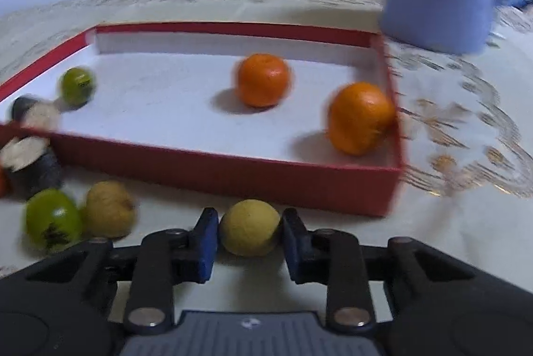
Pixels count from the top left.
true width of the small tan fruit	2.3 cm
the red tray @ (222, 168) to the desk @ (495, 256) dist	14.9 cm
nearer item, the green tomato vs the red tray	The red tray
